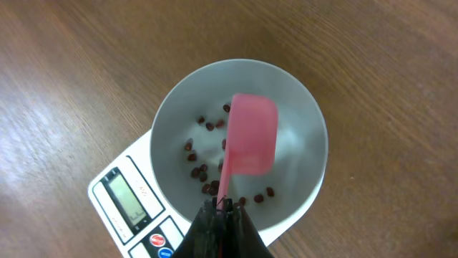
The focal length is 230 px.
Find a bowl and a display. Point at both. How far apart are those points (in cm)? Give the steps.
Bowl: at (232, 76), depth ~ 18.2 cm
Display: at (132, 208), depth ~ 22.2 cm
Offset in the image plane ~ 15.1 cm
Depth offset = 22.2 - 18.2 = 4.0 cm
Total distance = sqrt(offset in the image plane**2 + depth offset**2) = sqrt(15.1**2 + 4.0**2) = 15.6 cm
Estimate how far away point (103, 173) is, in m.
0.237
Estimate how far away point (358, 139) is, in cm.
22.7
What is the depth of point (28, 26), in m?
0.325
